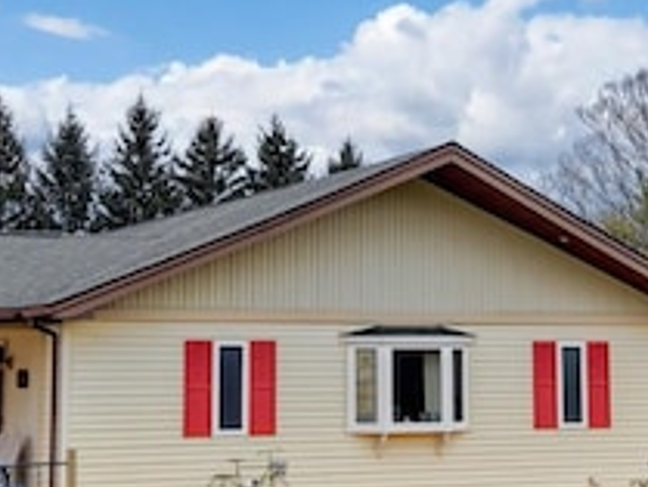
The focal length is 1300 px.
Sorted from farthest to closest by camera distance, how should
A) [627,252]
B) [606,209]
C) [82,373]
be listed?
[606,209] > [627,252] > [82,373]

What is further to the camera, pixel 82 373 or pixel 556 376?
pixel 556 376

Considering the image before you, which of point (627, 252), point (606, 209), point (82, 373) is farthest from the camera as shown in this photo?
point (606, 209)

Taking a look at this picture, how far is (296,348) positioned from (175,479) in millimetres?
2087

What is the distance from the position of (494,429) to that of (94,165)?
32.5m

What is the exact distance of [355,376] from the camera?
50.0 feet

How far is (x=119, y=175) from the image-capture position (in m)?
46.0

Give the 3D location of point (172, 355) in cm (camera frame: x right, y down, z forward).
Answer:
(-169, 124, 1430)

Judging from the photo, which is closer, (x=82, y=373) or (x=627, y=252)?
(x=82, y=373)

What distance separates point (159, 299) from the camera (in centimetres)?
1429

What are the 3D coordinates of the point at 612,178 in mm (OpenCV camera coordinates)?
(8667, -1939, 40161)

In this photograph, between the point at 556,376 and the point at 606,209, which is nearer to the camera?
the point at 556,376

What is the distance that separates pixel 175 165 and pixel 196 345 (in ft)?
108

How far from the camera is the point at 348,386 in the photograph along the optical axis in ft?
49.9

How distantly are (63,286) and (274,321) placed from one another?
2.45 metres

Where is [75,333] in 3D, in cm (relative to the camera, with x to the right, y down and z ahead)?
(-266, 96, 1373)

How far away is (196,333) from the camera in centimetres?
1443

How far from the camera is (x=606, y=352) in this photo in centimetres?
1682

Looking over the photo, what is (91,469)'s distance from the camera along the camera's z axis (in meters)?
13.7

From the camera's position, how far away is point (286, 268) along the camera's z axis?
49.4 ft

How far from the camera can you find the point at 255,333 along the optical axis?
1479 centimetres

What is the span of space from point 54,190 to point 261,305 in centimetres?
3212

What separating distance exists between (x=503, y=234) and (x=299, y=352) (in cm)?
313
